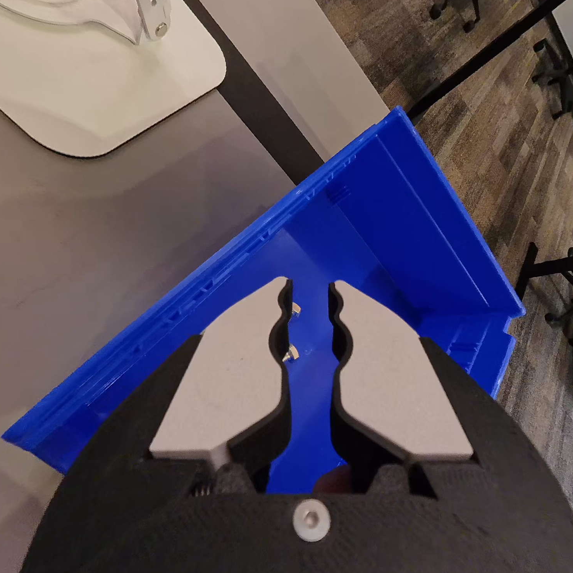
> Determine the distance from the point at (527, 288) to the point at (45, 19). In cm, please.
252.8
> Say which is nearer to the lens: the point at (527, 288) or the point at (283, 302).
point at (283, 302)
> How far is the point at (439, 288) away from the point at (283, 302) in cm?
24.7
